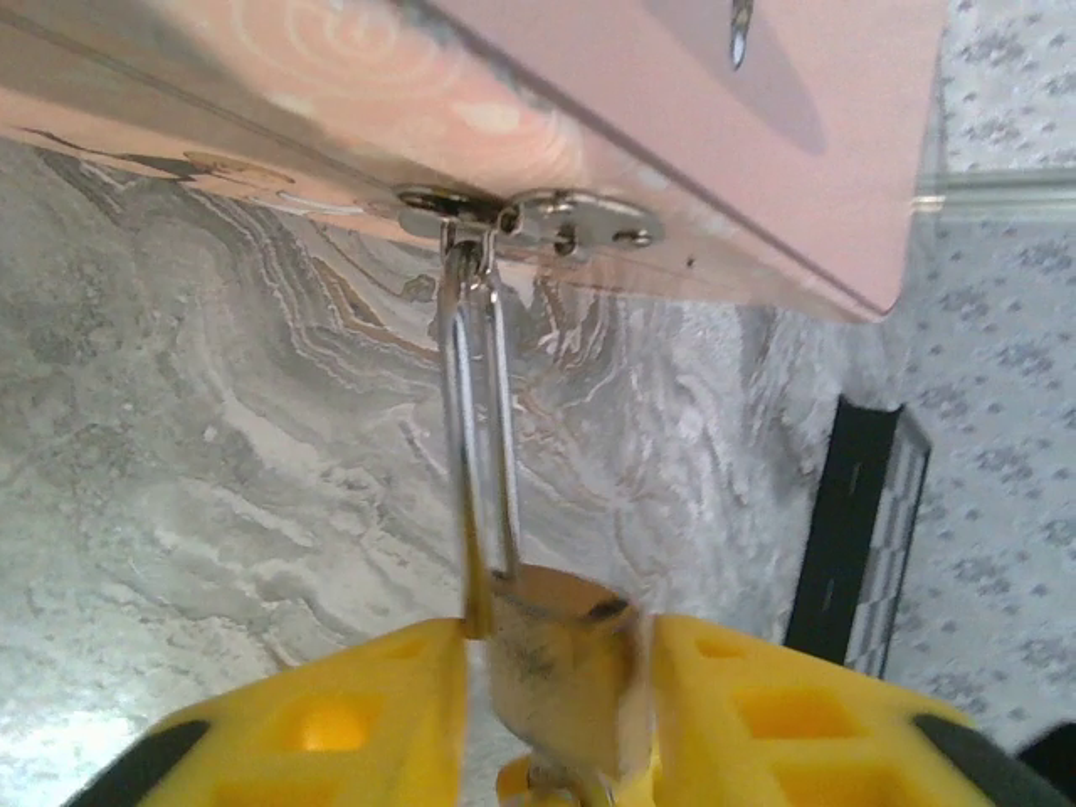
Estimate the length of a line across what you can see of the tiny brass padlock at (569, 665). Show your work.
Real span: about 2.7 cm
Edge pixels: (569, 574), (569, 767)
Apparent span = 767 - 574 = 193 px
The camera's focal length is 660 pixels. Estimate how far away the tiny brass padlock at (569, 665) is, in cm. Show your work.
Distance = focal length * real span / apparent span = 660 * 2.7 / 193 = 9.2 cm
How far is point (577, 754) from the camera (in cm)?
9.3
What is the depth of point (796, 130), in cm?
9.2
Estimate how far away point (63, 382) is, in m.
0.101
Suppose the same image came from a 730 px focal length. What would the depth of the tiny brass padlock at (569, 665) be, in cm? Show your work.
Distance = focal length * real span / apparent span = 730 * 2.7 / 193 = 10.2 cm
